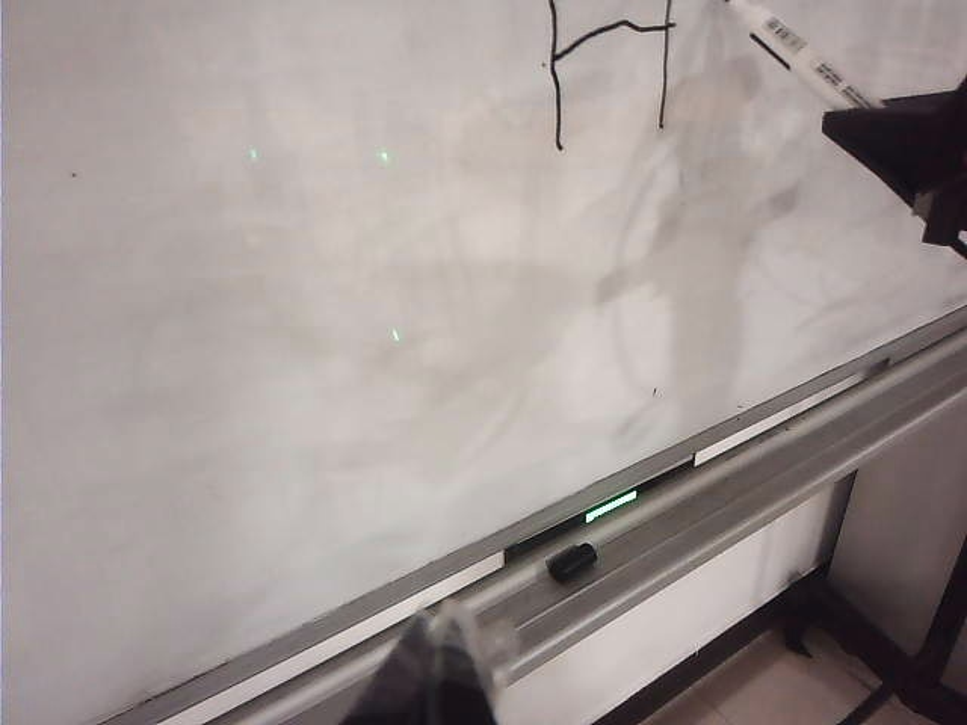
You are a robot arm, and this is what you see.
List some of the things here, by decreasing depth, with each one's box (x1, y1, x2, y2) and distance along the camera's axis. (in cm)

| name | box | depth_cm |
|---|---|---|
| black metal stand | [784, 541, 967, 725] | 131.7 |
| whiteboard | [3, 0, 967, 725] | 30.5 |

